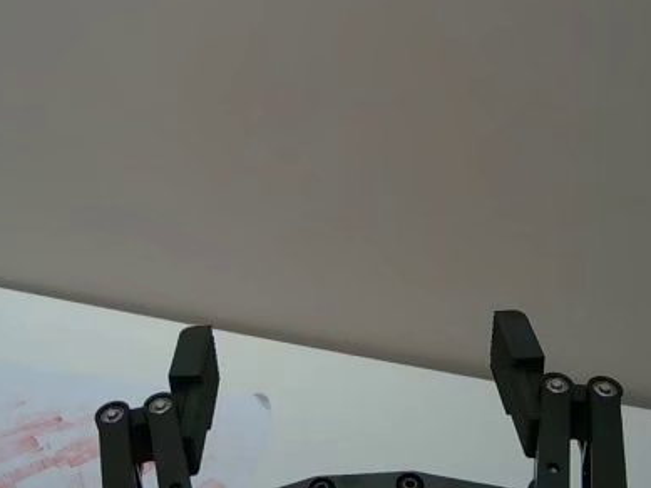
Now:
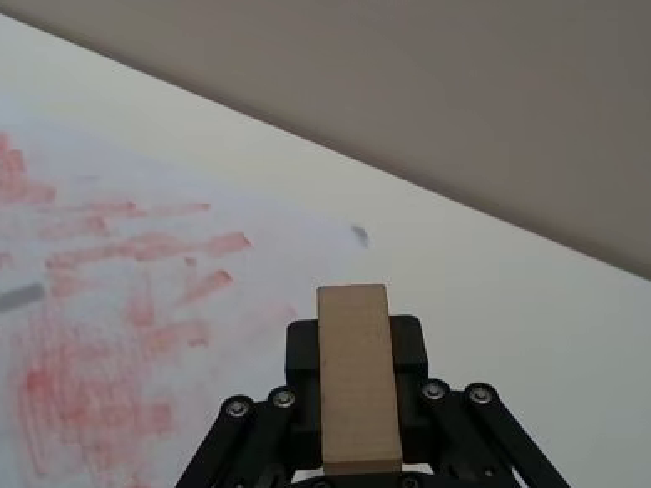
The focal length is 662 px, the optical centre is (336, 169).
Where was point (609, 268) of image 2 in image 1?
[474, 382]
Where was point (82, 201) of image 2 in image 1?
[15, 425]
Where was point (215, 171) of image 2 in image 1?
[131, 373]
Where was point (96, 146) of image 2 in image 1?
[22, 373]
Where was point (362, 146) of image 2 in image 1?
[256, 324]
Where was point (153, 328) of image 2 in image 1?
out of view
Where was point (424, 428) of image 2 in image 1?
moved
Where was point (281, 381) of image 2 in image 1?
out of view
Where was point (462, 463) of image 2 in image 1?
on the gripper
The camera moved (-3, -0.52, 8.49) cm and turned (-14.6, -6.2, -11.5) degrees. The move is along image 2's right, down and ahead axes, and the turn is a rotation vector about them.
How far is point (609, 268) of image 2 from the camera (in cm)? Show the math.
Same point in image 1: (474, 382)
Lens distortion: small
With the camera's turn undone = (474, 382) rotated by (14.6, 6.2, 11.5) degrees = (513, 240)
Parallax in x = 513 - 609 = -96 px
Pixels from centre = 513 - 336 = 177 px
Depth = (focal length * move right - pixels from centre * move ahead) / parallax = (662 * (-3) - 177 * 8.49) / (-96) = (-1986 - 1502.73) / (-96) = -3488.73 / (-96) = 36.3 cm
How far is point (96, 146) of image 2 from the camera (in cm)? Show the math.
Same point in image 1: (22, 373)
Lens distortion: small
With the camera's turn undone = (22, 373) rotated by (14.6, 6.2, 11.5) degrees = (99, 140)
Parallax in y = 140 - 146 = -6 px, too small to triangulate
Estimated depth ≈ 38.1 cm
